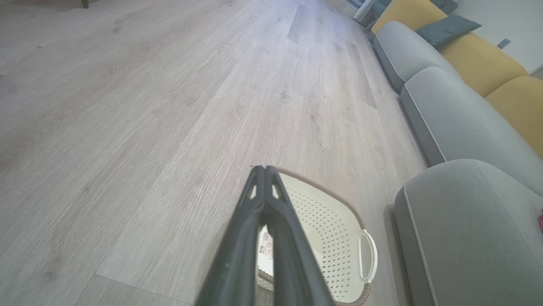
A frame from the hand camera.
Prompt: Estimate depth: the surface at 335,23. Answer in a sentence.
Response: It's roughly 248.0 centimeters from the lens.

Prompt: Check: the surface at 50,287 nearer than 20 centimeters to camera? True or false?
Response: False

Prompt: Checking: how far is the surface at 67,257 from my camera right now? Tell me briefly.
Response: About 36.2 centimeters.

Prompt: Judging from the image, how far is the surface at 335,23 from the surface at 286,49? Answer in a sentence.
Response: It's about 157.8 centimeters.

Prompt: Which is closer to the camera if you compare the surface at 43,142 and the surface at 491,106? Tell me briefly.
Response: The surface at 43,142, by the look of it.

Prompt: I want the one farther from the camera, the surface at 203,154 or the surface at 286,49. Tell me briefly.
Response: Looks like the surface at 286,49.

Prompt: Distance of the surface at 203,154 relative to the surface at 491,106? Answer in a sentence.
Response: It comes to 179.1 centimeters.

